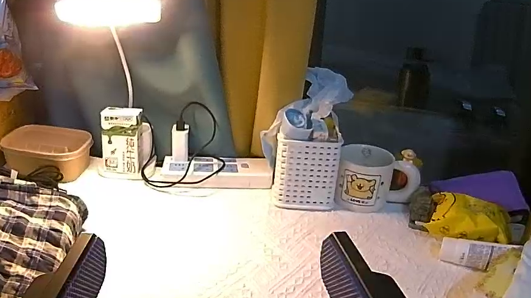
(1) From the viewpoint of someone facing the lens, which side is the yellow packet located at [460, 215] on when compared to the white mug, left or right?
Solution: Left
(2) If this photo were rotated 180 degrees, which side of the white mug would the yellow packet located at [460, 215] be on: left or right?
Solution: Left
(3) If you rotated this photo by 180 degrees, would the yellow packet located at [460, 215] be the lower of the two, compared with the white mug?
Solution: No
